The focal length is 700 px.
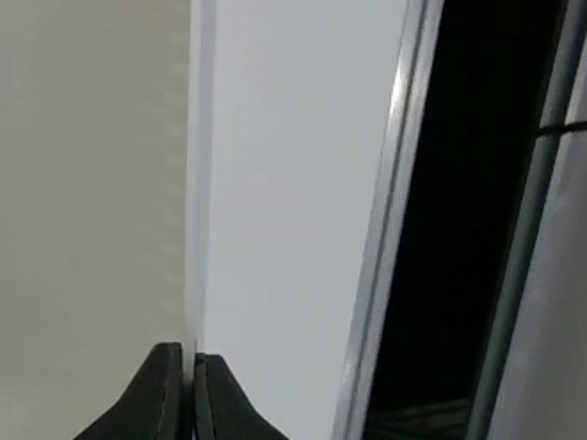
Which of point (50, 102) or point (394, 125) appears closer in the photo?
point (50, 102)

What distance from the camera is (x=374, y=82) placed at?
0.349m

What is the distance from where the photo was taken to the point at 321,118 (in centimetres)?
33.9

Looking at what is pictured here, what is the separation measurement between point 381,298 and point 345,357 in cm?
3.8

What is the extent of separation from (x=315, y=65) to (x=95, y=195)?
0.453 feet

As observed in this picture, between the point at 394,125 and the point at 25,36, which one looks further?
the point at 394,125

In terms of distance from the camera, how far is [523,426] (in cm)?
55.5

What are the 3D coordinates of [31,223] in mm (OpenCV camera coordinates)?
(-91, 1, 233)

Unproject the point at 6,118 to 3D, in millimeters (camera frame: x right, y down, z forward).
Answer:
(-98, -35, 230)

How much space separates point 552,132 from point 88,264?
15.13 inches

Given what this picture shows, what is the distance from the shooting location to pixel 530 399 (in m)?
0.549

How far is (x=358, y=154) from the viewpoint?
0.356 m

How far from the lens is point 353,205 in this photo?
36.3 cm

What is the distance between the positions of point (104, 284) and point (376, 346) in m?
0.204

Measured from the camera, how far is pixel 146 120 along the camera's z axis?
0.230 meters

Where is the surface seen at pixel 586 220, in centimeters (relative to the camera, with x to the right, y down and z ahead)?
(20.0, 0.1, 51.4)

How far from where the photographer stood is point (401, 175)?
376mm

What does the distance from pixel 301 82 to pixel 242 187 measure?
0.179ft

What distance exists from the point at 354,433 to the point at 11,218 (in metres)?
0.257

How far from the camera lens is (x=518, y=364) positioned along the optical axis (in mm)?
558
